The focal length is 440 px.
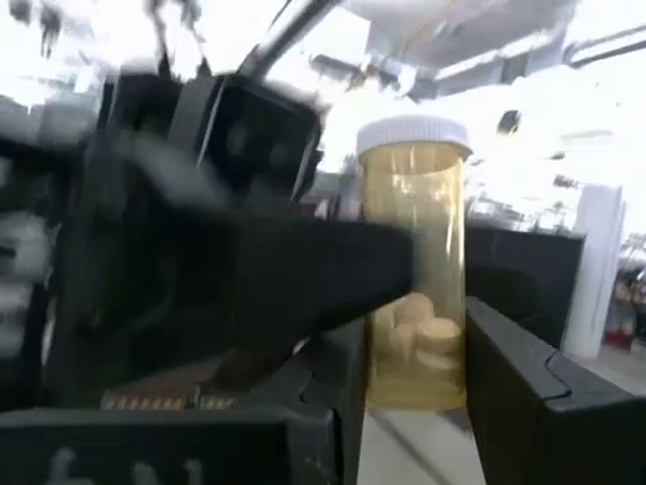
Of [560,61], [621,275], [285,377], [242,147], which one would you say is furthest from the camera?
[621,275]

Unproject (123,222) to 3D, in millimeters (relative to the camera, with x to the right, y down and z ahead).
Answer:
(-48, -5, 110)

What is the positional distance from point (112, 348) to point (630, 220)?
4.882 m

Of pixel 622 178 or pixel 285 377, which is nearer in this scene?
pixel 285 377

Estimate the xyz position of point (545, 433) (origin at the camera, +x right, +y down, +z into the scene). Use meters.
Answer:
(0.031, 0.027, 0.058)

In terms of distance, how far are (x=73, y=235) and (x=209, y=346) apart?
0.051 metres

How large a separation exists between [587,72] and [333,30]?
2252mm

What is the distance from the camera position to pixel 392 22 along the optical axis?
3.793 metres

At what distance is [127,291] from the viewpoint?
11.0 cm

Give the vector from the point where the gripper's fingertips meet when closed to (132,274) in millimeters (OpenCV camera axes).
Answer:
(-67, -11, 2)

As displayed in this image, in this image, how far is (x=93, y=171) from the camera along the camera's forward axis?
0.388 feet

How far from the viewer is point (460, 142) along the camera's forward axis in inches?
3.63

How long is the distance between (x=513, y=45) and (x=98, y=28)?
3.513 m

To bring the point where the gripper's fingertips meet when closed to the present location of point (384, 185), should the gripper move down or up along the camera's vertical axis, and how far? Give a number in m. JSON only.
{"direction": "up", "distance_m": 0.031}

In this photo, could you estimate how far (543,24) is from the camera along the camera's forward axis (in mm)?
3489

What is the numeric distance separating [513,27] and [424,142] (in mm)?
4305

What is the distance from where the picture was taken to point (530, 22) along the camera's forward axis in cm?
351.1

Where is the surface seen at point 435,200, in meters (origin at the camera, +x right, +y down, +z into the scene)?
(0.024, -0.009, 0.092)

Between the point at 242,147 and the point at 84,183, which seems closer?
the point at 84,183

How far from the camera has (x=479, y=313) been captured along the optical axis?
92 millimetres

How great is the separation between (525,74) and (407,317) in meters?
4.452

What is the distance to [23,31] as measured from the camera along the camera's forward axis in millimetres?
3535

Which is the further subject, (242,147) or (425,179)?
(242,147)

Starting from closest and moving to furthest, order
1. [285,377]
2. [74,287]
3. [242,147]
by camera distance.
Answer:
[285,377]
[74,287]
[242,147]

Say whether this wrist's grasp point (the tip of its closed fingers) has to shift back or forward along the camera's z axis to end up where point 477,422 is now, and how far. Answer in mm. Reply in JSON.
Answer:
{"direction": "back", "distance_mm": 24}

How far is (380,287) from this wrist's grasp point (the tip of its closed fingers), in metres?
0.031

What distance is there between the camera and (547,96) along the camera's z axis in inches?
151.25
